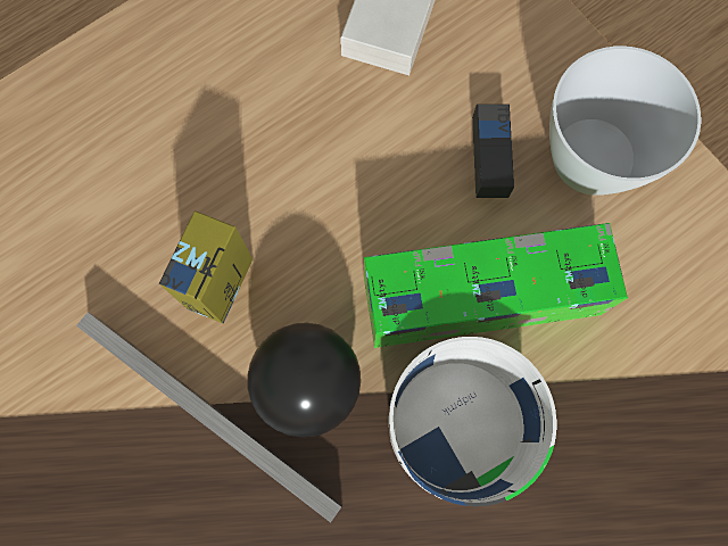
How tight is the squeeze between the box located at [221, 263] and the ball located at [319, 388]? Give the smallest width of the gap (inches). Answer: 1.4
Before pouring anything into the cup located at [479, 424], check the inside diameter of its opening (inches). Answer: 3.4
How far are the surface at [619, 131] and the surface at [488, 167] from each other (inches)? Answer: 4.0
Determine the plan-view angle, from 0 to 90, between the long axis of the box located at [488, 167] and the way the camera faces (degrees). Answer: 1
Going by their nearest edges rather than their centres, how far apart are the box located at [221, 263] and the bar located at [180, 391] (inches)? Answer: 1.5
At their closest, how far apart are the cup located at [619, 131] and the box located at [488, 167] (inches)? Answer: 1.0
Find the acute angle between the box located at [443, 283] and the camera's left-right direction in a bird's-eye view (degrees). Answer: 8
